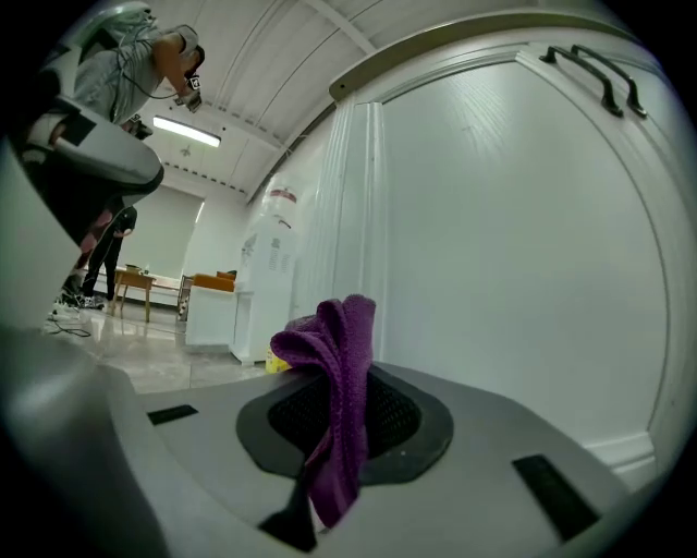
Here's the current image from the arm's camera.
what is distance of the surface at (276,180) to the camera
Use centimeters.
About 102.9 centimeters
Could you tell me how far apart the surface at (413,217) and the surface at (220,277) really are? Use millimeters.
About 1689 millimeters
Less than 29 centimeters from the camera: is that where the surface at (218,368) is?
Nope
